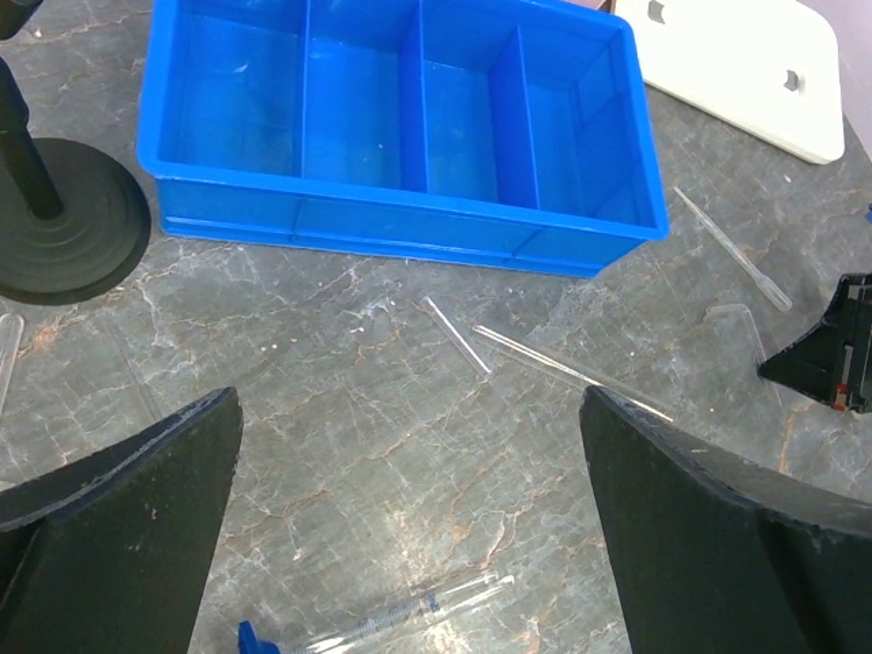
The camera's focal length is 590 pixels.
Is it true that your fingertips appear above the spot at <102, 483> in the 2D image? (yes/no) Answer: yes
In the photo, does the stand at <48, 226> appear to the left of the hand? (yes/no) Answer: yes
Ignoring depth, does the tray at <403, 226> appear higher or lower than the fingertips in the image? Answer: higher
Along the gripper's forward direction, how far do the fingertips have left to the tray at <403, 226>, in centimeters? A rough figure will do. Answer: 22 cm
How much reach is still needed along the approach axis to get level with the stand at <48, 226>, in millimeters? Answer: 192 mm
